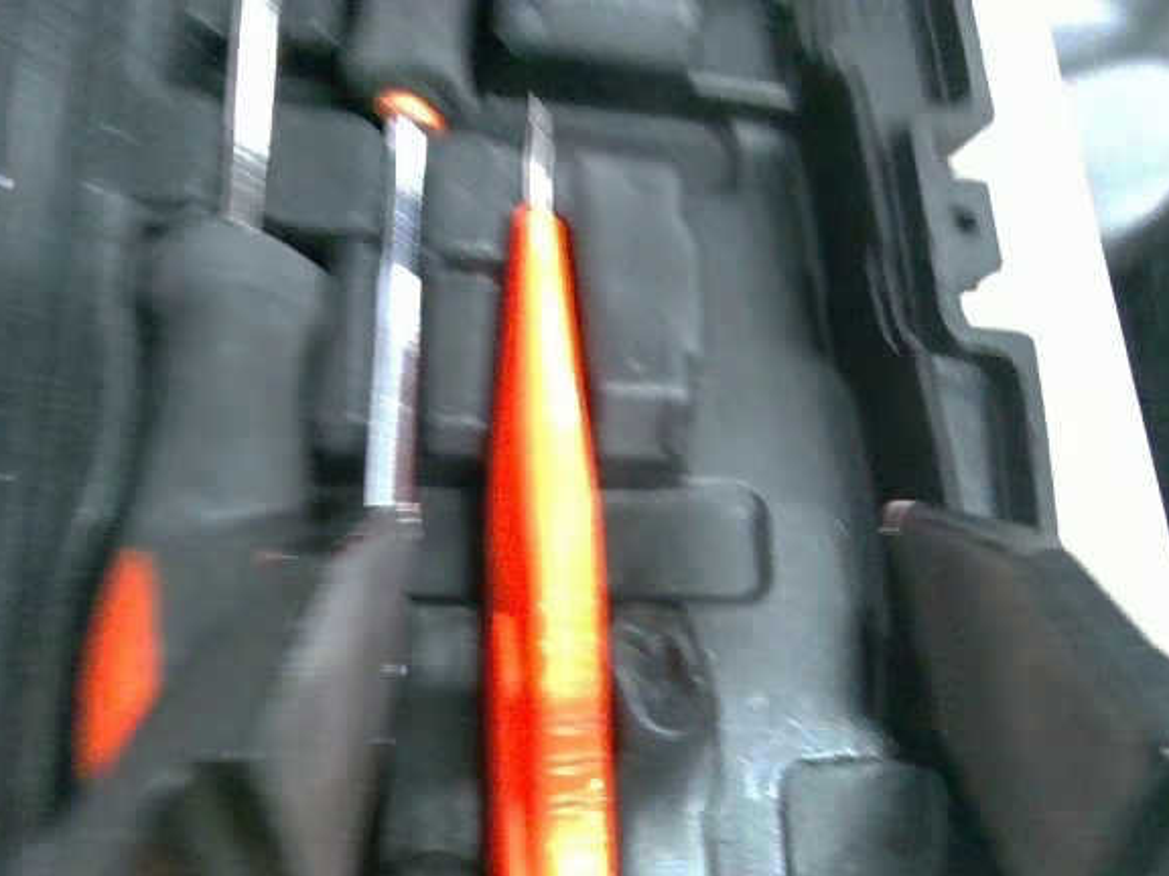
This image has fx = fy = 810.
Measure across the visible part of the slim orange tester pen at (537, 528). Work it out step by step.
Physical size ≈ 1.7 cm
Opposite edges: (487, 530), (604, 527)
Size in pixels = √((604 − 487)² + (530 − 527)²) = 117 px
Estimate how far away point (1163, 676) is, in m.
0.064
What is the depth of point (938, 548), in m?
0.098
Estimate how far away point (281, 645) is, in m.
0.066
